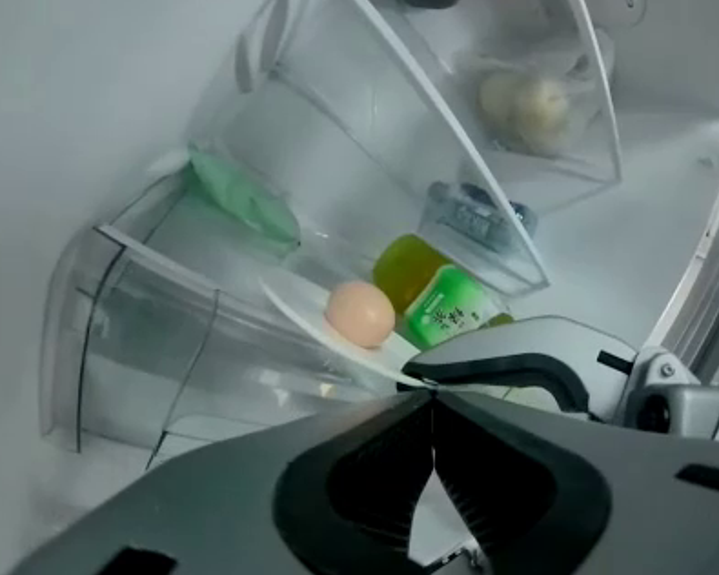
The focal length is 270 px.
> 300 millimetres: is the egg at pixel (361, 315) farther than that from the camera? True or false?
false
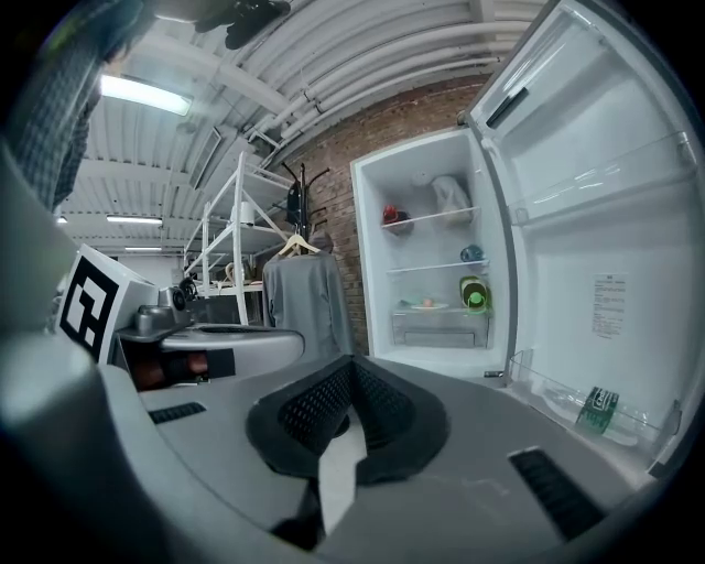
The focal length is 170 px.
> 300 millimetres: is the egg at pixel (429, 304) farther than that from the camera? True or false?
true
